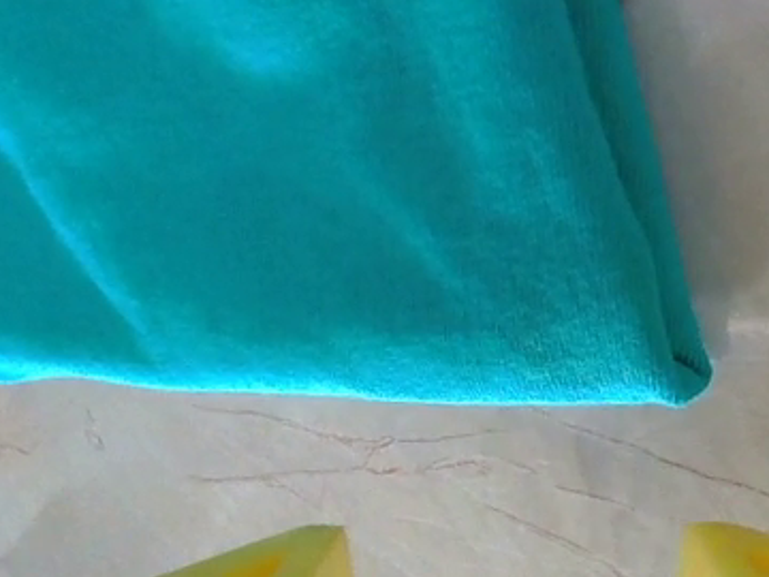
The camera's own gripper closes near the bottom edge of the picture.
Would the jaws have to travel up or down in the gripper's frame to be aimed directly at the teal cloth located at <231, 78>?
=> up
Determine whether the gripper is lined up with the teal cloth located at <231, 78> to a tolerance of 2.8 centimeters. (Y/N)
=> N
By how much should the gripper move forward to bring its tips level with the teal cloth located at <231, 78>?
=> 1.6 inches
